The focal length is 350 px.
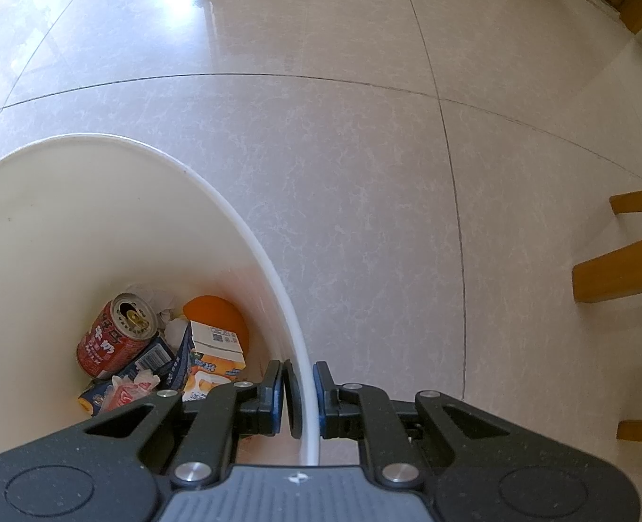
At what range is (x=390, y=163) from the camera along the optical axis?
399 millimetres

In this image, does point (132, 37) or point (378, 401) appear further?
point (132, 37)

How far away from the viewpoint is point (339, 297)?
1.140ft

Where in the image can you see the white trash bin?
(88,229)

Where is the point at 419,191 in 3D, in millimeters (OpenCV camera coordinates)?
(114, -83, 394)

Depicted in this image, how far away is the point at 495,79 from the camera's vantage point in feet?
1.565

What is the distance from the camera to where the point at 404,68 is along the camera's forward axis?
0.446 meters

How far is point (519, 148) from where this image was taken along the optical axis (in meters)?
0.441

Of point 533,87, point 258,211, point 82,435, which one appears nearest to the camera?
point 82,435

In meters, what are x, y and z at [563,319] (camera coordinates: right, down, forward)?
(0.324, 0.068, 0.383)

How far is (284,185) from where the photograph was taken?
1.218 ft

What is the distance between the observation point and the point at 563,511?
3.6 centimetres

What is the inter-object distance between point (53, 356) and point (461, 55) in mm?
652

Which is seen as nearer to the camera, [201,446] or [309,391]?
[201,446]

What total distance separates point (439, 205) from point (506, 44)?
1.456 ft

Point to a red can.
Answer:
(119, 335)

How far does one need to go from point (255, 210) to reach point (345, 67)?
0.811 feet

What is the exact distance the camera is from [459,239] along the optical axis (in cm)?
38.2

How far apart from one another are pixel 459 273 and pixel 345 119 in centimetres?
22.6
